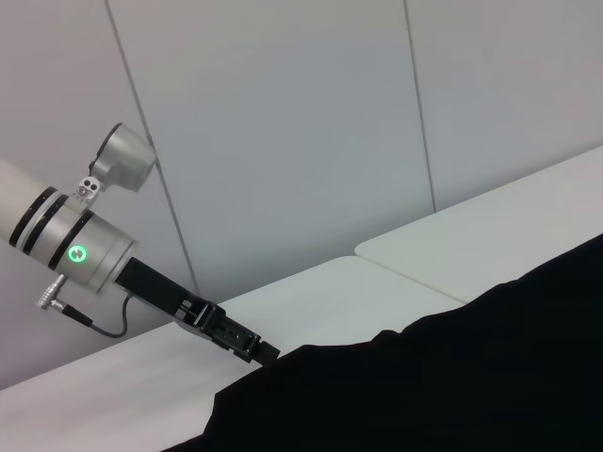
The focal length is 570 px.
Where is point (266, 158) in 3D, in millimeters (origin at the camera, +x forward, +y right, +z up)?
(792, -57, 96)

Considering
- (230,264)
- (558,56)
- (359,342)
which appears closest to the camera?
(359,342)

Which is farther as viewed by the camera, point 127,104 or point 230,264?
point 230,264

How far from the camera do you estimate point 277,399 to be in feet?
1.638

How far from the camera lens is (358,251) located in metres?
0.811

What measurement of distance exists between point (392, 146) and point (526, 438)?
53.7cm

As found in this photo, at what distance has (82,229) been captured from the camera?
437 mm

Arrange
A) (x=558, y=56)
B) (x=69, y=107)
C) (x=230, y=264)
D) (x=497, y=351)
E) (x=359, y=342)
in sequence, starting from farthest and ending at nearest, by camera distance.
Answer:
(x=558, y=56) > (x=230, y=264) > (x=69, y=107) > (x=359, y=342) > (x=497, y=351)

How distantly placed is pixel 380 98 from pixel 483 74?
18.4 centimetres

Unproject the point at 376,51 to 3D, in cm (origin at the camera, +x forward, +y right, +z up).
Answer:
(81.3, 9.8, 25.0)

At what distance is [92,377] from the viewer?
25.10 inches

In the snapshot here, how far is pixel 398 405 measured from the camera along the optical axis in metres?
0.455

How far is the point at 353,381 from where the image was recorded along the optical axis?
50.0 cm

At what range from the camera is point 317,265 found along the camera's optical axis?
861 mm

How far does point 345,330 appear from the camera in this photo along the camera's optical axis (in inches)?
23.91

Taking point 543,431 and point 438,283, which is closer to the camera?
point 543,431

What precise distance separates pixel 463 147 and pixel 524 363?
503 mm

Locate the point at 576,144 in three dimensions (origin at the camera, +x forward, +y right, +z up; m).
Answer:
(1.003, 0.468, 0.145)

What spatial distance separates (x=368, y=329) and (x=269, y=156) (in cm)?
30.6

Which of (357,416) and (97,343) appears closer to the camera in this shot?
(357,416)

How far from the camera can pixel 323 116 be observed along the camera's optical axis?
2.650 feet

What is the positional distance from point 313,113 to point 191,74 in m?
0.175

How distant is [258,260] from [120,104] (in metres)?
0.282
